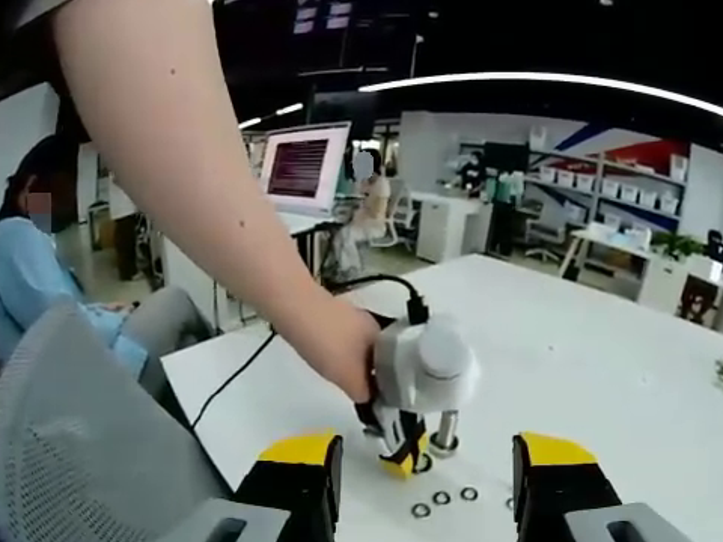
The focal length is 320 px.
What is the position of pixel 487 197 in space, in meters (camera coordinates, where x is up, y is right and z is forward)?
(1.042, 1.705, 4.093)

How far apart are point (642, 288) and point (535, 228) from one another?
251.9cm

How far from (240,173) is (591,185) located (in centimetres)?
549.1

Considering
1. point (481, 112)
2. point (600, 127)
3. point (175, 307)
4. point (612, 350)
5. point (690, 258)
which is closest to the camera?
point (612, 350)

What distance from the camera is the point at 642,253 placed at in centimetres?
205.3

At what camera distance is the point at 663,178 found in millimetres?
3027

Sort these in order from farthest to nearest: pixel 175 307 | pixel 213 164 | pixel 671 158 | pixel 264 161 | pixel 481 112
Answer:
pixel 481 112 > pixel 671 158 > pixel 264 161 > pixel 175 307 > pixel 213 164

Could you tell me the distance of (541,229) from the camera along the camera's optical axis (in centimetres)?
431.0

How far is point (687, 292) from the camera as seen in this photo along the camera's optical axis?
2.135m

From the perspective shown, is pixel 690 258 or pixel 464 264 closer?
pixel 464 264

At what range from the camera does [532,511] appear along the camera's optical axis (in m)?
0.052

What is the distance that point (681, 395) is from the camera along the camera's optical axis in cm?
34.3

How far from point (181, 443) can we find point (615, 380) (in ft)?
2.319

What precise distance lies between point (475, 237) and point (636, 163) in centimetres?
312.4

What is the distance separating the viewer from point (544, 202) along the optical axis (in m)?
4.592

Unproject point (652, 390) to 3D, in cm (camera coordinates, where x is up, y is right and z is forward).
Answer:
(-22.2, 54.1, 37.9)

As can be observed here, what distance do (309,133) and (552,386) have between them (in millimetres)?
828

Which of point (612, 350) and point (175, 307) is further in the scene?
point (175, 307)

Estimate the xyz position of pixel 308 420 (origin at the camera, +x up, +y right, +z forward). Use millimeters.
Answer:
(-194, -77, 385)

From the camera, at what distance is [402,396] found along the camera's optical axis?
0.725ft

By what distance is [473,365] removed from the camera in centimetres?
21.4

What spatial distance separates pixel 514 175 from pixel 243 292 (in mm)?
4421

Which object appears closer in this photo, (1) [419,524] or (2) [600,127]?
(1) [419,524]
